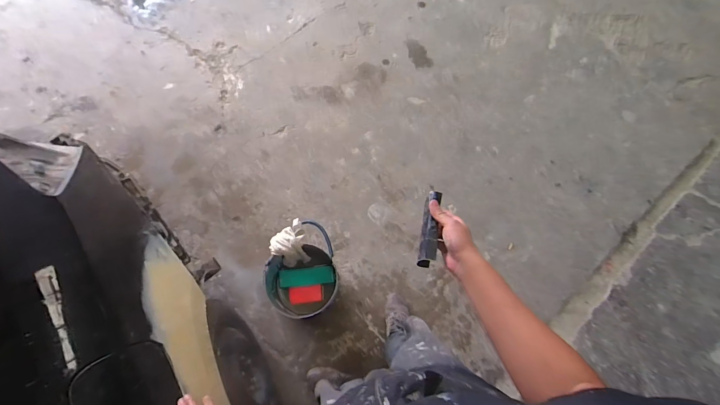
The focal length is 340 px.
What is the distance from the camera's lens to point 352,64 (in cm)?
197.0

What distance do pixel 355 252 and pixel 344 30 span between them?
133.7cm

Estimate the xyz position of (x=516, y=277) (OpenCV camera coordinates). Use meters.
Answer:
(0.798, 0.384, 1.738)

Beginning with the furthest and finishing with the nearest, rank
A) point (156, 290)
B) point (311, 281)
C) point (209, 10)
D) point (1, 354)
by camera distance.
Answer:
point (209, 10) → point (311, 281) → point (156, 290) → point (1, 354)

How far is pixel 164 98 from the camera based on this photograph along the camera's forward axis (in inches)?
73.04

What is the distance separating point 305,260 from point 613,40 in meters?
2.193

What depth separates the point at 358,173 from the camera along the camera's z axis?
5.888 ft

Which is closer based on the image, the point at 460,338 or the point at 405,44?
the point at 460,338

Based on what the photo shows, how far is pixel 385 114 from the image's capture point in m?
1.903

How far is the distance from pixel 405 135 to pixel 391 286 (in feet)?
2.673

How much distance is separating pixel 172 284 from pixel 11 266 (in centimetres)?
31.7

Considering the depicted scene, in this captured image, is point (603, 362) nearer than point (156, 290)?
No

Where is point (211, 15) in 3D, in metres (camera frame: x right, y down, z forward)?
(-0.891, -1.118, 2.032)

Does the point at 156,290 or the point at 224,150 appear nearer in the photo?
the point at 156,290

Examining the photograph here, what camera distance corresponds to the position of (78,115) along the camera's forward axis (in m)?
1.813

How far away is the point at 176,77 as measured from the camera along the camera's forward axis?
1890mm

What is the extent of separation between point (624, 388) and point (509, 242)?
795 millimetres

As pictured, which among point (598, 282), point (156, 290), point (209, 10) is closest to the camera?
point (156, 290)

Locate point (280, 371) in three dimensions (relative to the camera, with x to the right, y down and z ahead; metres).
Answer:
(-0.358, 0.764, 1.539)

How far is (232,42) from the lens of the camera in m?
1.983

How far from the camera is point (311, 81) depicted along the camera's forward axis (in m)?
1.930

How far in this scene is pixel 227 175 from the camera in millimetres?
1770

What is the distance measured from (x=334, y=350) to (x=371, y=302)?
27.6cm
